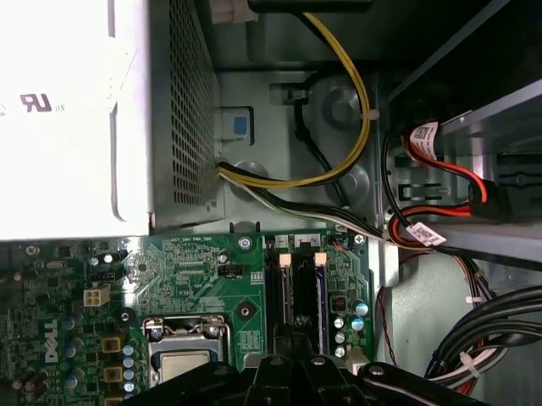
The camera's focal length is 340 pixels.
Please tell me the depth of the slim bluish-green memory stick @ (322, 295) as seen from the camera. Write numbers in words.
twenty centimetres
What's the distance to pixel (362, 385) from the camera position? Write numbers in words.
ten centimetres
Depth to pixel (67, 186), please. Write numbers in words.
seven centimetres
